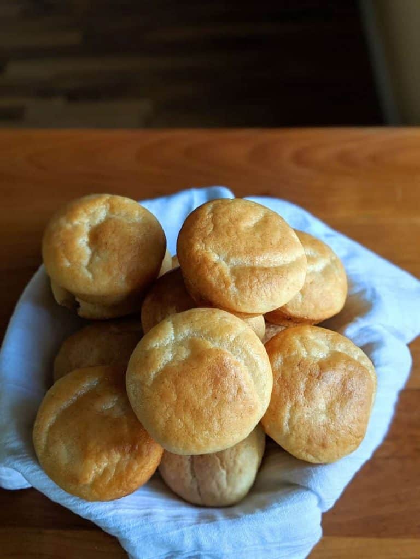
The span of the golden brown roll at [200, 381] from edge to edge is seven centimetres.
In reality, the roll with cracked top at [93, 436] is seven centimetres wide.
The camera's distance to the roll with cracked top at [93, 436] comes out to forty-two centimetres.
